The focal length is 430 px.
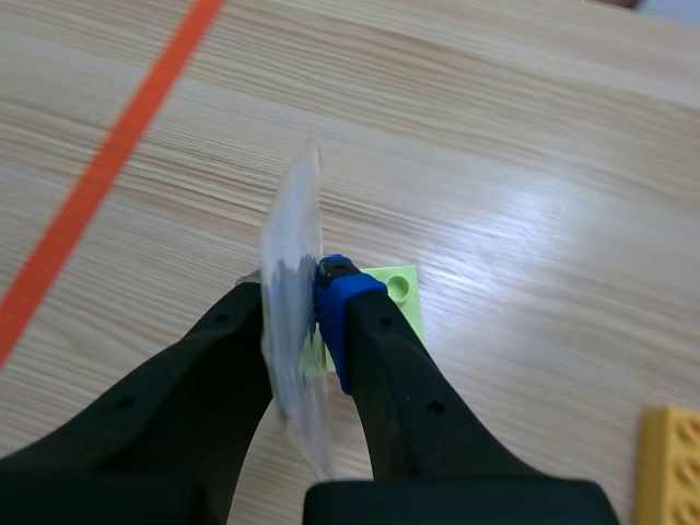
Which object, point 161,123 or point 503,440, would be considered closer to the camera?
point 503,440

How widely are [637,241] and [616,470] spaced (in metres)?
0.125

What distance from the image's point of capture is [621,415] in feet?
0.687

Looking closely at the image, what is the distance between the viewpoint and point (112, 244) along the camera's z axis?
8.99 inches

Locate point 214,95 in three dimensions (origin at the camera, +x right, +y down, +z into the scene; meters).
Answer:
(-0.089, -0.103, 0.266)

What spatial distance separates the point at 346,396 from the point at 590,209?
17.7 cm

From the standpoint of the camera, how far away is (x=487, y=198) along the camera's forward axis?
0.249 metres

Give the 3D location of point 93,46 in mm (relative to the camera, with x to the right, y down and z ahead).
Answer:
(-172, -140, 275)

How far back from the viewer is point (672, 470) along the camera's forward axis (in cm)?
18.4

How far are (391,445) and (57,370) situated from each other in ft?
0.665

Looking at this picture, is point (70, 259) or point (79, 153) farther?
point (79, 153)

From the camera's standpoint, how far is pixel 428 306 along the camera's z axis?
0.736 ft

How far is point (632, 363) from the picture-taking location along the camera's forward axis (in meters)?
0.219

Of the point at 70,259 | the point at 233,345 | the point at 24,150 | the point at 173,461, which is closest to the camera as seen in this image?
the point at 173,461

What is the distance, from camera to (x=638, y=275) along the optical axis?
236mm

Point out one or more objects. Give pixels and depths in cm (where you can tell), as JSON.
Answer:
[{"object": "yellow brick", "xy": [669, 461], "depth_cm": 18.5}, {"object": "lime-green brick", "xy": [393, 288]}, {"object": "card", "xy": [291, 264]}]

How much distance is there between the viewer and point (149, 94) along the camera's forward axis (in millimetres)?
263

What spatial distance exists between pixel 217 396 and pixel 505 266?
0.188 metres
